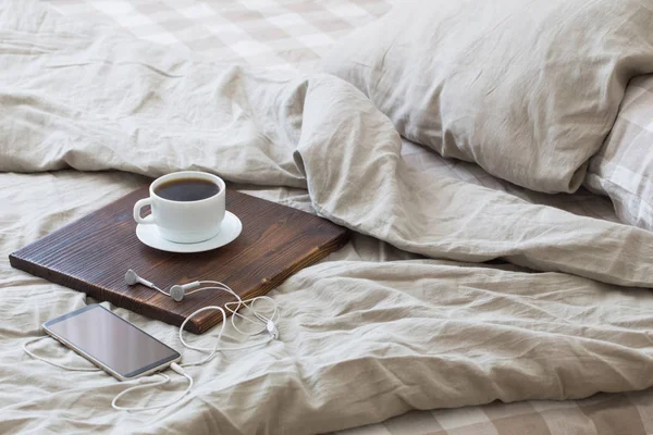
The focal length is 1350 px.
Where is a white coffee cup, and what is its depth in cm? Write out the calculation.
Location: (184, 211)
Endpoints: (134, 213), (224, 209)
Size in the image = sqrt((224 - 134)**2 + (213 - 209)**2) = 90 px
Physical size ~ 10.5 cm
Distance = focal length * physical size / size in the image = 1350 * 10.5 / 90 = 157.5 cm
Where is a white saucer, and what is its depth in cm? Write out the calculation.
Location: (208, 245)
Endpoints: (140, 240), (242, 230)
Size in the image = sqrt((242 - 140)**2 + (240 - 230)**2) = 102 px
Physical size ~ 12.1 cm
Distance = focal length * physical size / size in the image = 1350 * 12.1 / 102 = 160.1 cm
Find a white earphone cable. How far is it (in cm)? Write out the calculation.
Location: (212, 350)
Endpoints: (32, 357), (278, 307)
Size in the image = sqrt((278 - 32)**2 + (357 - 307)**2) = 251 px
Physical size ~ 27.6 cm
Distance = focal length * physical size / size in the image = 1350 * 27.6 / 251 = 148.4 cm
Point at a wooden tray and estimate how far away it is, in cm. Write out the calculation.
Location: (228, 264)
Endpoints: (12, 264), (345, 241)
Size in the image = sqrt((345 - 12)**2 + (264 - 241)**2) = 334 px
Physical size ~ 39.1 cm
Distance = focal length * physical size / size in the image = 1350 * 39.1 / 334 = 158.0 cm
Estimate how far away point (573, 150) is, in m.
1.70
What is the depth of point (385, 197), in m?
1.67
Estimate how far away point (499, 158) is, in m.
1.77
